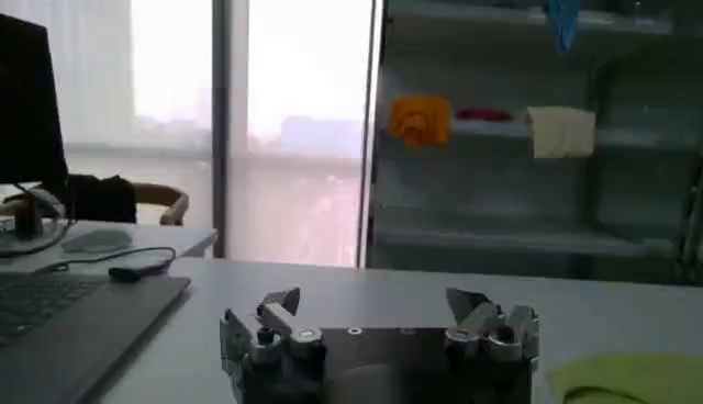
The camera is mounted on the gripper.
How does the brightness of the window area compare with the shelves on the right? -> Window is overexposed, shelves are dim
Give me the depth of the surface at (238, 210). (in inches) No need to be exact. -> 70 in
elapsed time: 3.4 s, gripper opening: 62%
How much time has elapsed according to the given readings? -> The elapsed time is 3.4 s.
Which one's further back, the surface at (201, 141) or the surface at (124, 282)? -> The surface at (201, 141)
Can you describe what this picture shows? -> A two-jawed gripper faces a white table with a laptop and a yellow-green cloth, with bright windows and shelves hung with colored cloths behind it.
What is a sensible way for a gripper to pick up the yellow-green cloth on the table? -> Pinch a raised fold and lift gently
